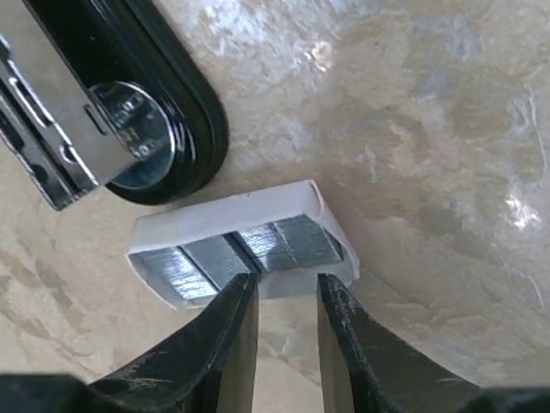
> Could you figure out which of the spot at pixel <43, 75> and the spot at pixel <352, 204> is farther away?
the spot at pixel <352, 204>
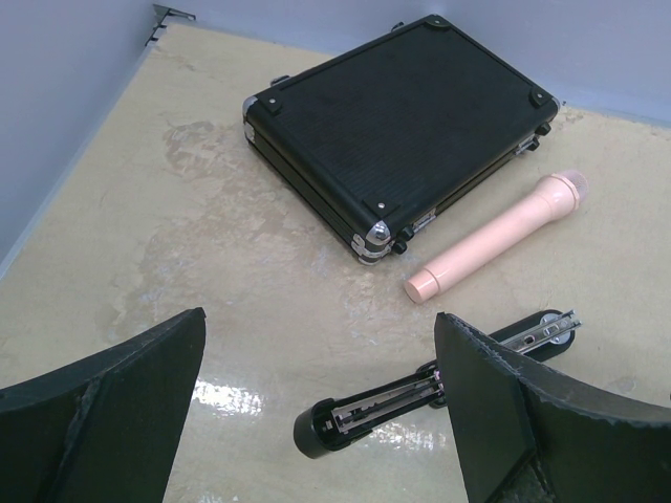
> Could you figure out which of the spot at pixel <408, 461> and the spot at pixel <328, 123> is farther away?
the spot at pixel <328, 123>
